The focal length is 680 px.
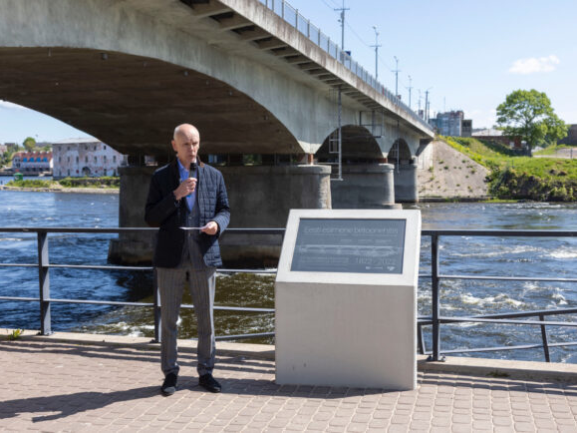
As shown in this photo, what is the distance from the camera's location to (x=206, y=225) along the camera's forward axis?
516 centimetres

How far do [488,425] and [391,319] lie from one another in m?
1.07

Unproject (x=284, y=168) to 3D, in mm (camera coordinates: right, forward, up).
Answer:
(-146, 24703, 1766)

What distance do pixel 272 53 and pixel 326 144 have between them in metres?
20.5

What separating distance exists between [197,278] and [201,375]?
780 mm

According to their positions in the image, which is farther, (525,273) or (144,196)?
(144,196)

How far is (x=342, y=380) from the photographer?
5316 mm

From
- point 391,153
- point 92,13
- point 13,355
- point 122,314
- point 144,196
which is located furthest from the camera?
point 391,153

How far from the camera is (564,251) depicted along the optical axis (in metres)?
24.6

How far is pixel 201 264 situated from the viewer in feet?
17.0

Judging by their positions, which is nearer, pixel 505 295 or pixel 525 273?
pixel 505 295

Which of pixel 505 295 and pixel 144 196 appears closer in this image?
pixel 505 295

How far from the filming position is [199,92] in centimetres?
1850

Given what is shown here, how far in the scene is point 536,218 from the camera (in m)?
38.1

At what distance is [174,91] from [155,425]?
47.9 feet

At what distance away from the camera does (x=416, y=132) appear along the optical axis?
56213 millimetres

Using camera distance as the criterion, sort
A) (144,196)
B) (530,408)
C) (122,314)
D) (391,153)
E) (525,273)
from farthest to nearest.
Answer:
1. (391,153)
2. (144,196)
3. (525,273)
4. (122,314)
5. (530,408)

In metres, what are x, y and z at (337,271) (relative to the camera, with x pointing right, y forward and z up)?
(0.39, 5.37, -0.44)

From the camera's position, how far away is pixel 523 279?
568 cm

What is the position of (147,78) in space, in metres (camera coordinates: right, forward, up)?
(-3.38, 16.25, 3.32)

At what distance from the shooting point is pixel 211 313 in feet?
17.8

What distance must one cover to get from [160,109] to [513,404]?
17.3 metres

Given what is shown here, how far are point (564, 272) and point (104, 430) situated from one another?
719 inches
